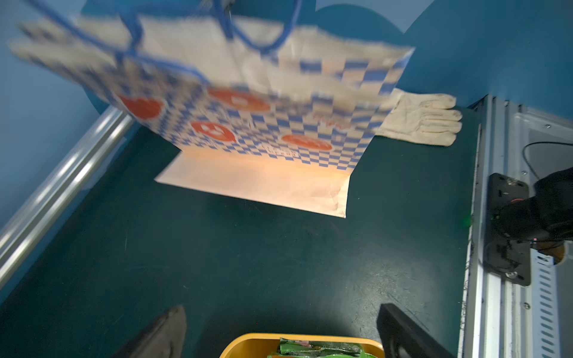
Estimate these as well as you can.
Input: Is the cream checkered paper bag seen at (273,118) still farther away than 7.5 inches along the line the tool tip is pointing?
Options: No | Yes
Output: No
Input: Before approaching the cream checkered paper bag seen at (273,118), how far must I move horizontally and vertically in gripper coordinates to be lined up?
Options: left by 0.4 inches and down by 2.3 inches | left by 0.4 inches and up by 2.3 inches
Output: left by 0.4 inches and up by 2.3 inches
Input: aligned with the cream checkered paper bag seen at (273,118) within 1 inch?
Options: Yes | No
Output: No
